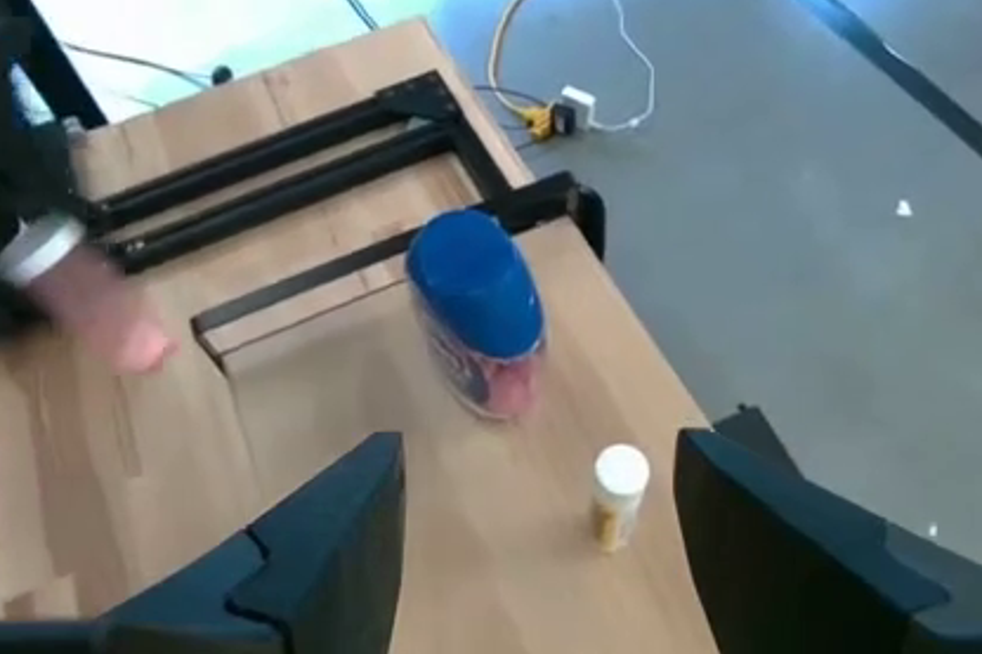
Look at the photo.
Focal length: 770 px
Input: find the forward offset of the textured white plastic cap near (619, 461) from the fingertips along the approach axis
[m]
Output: 0.13 meters
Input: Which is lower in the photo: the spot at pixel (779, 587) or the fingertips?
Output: the spot at pixel (779, 587)
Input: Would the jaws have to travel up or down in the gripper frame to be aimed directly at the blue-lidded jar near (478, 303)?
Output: down
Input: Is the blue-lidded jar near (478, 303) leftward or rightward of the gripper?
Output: left
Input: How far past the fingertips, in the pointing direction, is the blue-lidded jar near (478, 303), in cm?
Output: 17 centimeters
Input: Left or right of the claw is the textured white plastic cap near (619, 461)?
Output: right
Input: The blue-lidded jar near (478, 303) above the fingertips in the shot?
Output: yes
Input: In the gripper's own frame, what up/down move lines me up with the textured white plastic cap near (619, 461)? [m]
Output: 0.08 meters down
